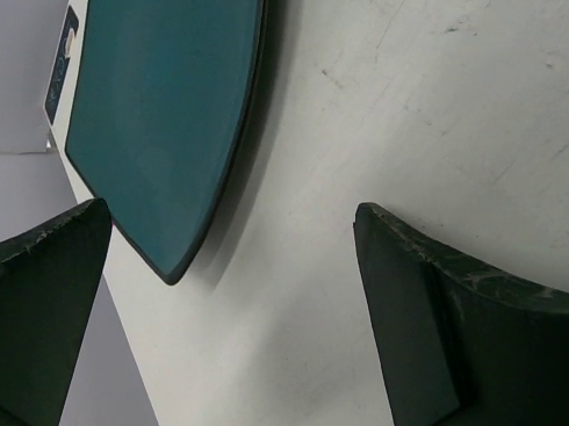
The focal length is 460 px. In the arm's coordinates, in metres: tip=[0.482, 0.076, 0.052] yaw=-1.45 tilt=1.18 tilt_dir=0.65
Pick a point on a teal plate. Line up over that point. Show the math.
Teal plate: at (177, 13)
Spot straight below the gripper: (314, 208)
Offset right in the picture ≈ -0.069 m
Offset up in the picture ≈ 0.092 m
Picture right, in the arm's axes = (cos(yaw), sin(yaw)) = (cos(-1.45), sin(-1.45)) = (0.121, -0.993)
Picture up, in the arm's axes = (-sin(yaw), cos(yaw)) = (0.993, 0.121)
Move = offset right × picture right + offset up × picture up = -0.069 × (0.121, -0.993) + 0.092 × (0.993, 0.121) = (0.083, 0.080) m
New position = tip + move = (0.482, 0.076) + (0.083, 0.080) = (0.565, 0.156) m
Length of the move = √(0.083² + 0.080²) = 0.115 m
Lined up before moving (within 0.02 m)? 0.115 ≥ 0.02, so no
